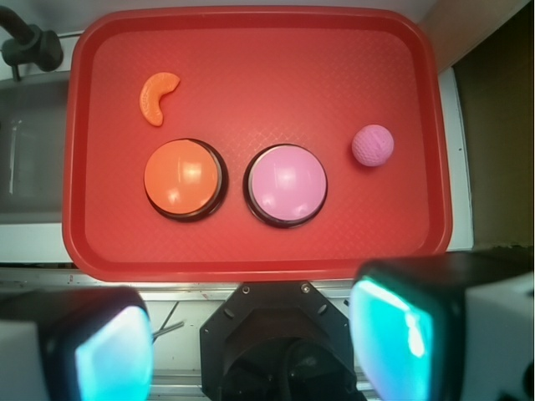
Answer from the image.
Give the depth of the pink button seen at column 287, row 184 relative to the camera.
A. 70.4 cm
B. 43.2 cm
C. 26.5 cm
C
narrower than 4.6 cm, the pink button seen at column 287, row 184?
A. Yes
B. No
B
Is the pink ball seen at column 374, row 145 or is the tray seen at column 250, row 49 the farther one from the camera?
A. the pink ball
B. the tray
B
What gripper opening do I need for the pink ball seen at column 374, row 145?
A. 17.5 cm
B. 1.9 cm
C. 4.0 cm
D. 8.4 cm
C
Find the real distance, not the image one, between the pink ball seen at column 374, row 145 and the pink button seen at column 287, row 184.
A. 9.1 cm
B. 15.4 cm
A
